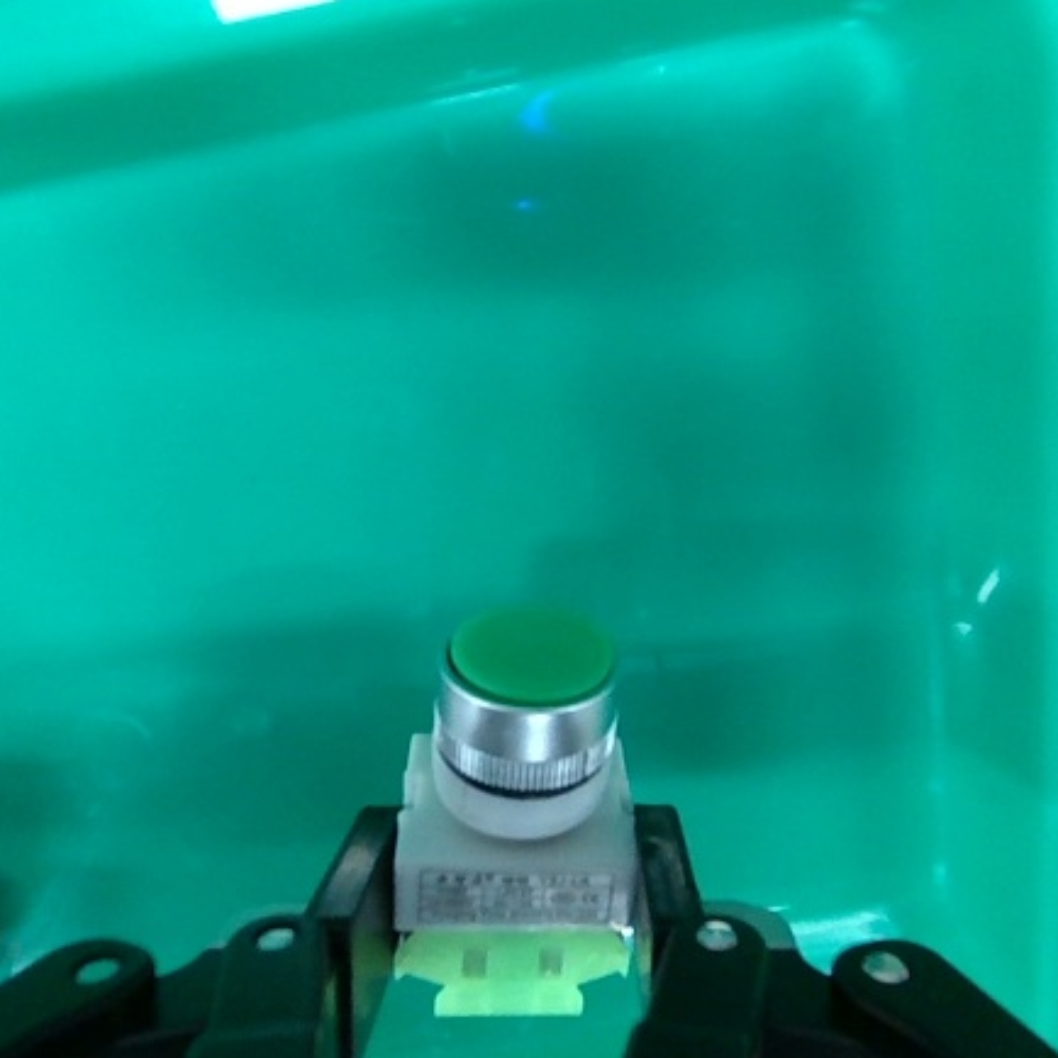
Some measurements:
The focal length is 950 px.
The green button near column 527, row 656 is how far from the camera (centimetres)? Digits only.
14.0
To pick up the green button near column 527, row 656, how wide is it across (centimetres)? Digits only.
2.4
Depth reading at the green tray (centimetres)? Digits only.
16.3
